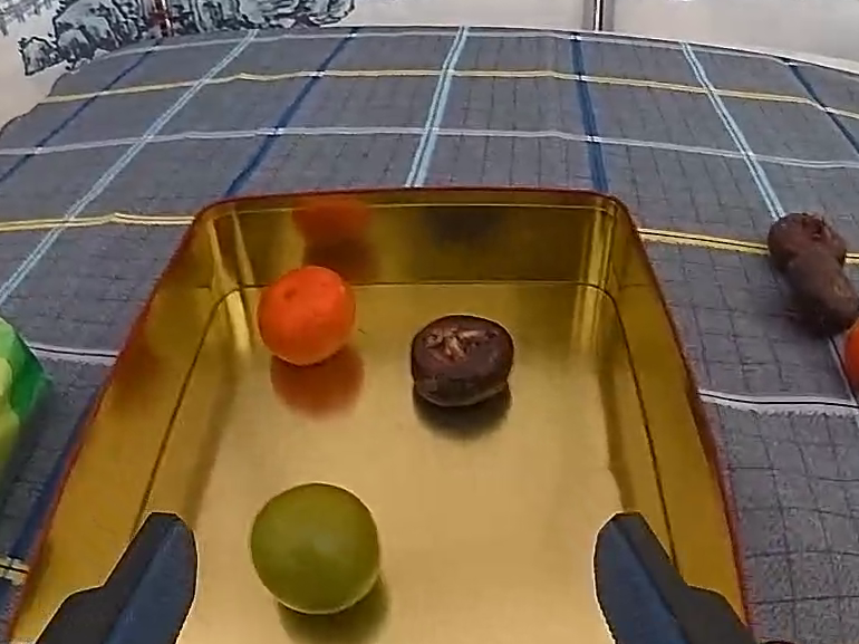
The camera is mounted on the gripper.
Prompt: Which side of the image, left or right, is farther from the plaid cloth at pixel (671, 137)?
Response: Left

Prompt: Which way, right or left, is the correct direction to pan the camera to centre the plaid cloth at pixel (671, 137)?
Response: Right

